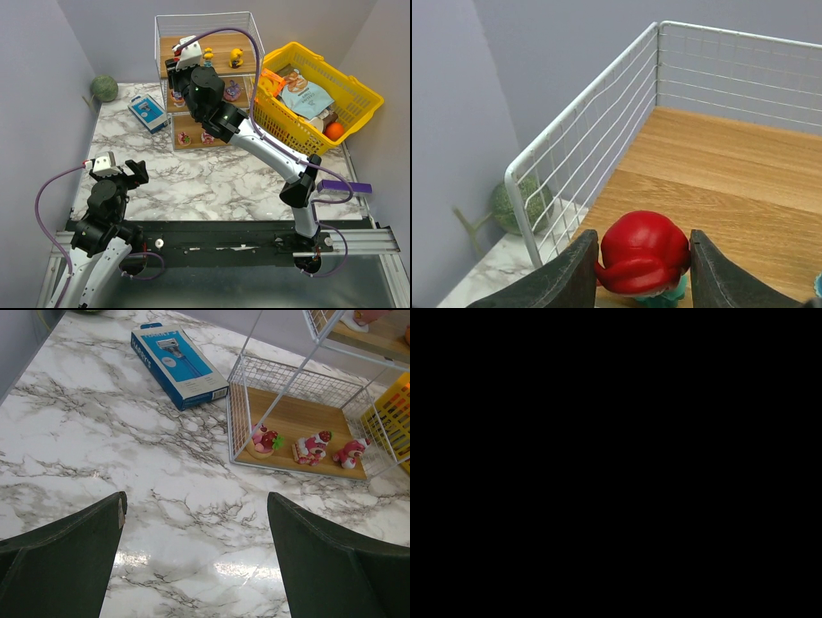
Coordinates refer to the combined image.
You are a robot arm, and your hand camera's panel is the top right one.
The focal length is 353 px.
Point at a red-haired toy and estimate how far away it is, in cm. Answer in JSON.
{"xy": [645, 259], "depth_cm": 12.7}
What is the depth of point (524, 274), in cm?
65.7
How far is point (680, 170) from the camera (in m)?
0.24
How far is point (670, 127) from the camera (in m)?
0.28
